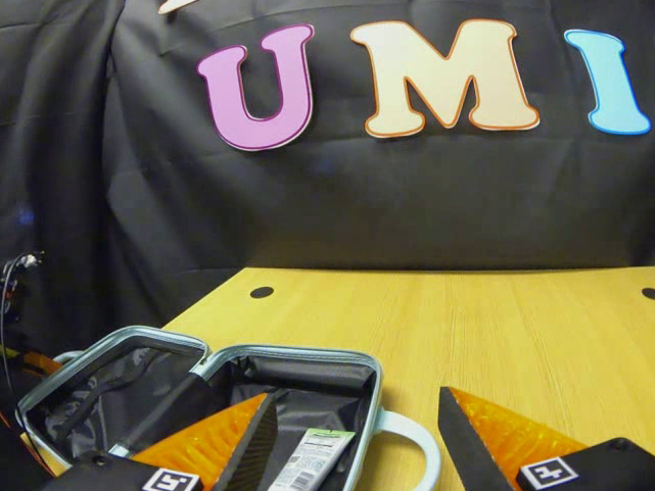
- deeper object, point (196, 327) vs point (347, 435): point (196, 327)
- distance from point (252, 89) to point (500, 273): 28.1 inches
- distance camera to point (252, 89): 25.1 inches
